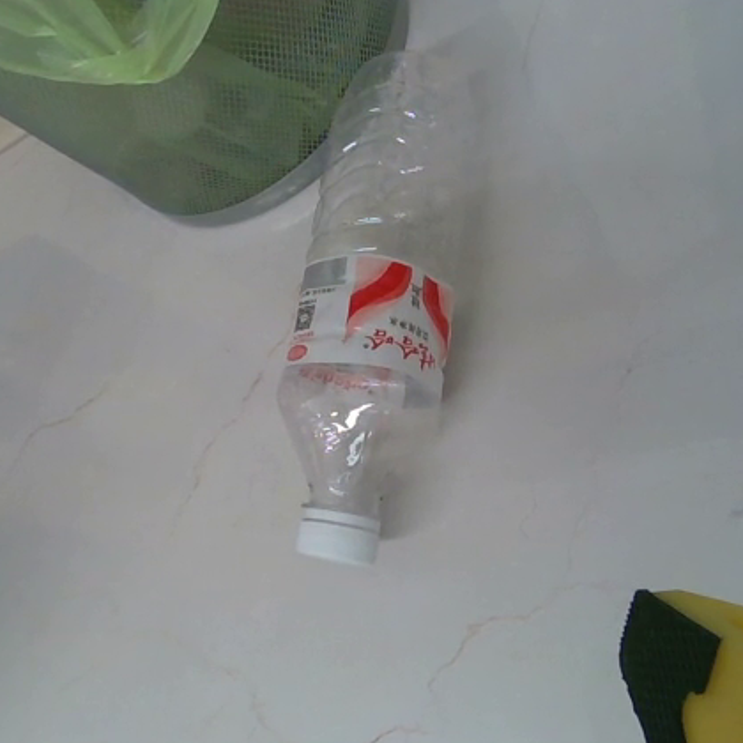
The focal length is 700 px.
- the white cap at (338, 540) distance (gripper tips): 17.7 cm
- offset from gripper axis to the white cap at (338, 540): 2.2 cm to the right / 10.5 cm down
